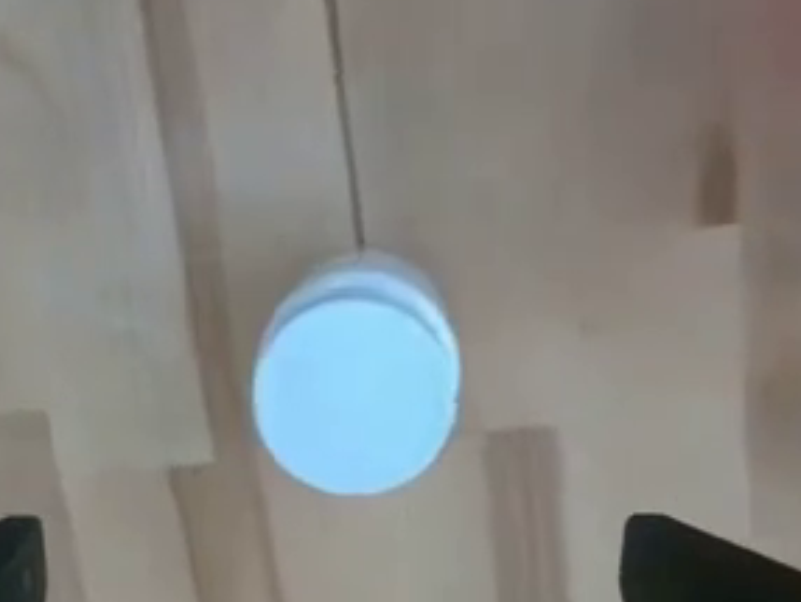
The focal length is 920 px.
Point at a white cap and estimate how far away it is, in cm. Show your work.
Position in the image: (359, 368)
Edge pixels: (256, 375), (457, 375)
Apparent size = 457 - 256 = 201 px
True size: about 3.5 cm
Distance from the camera = focal length * true size / apparent size = 920 * 3.5 / 201 = 16.0 cm
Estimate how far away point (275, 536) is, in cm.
24.4
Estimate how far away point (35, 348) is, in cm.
24.0
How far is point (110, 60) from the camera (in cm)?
21.9
